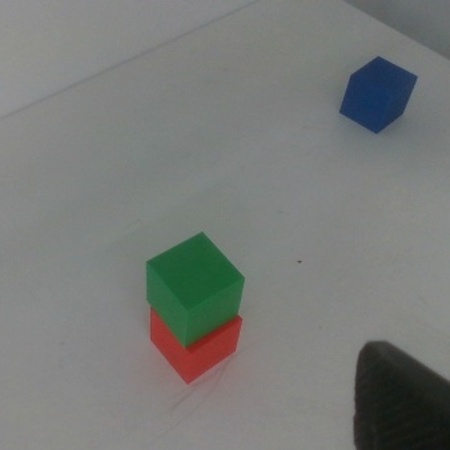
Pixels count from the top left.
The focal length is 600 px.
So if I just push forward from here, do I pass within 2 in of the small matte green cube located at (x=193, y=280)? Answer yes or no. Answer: no
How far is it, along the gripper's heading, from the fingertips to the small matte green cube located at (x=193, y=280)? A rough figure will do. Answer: 0.27 m
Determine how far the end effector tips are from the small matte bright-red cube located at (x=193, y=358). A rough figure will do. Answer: 0.33 m
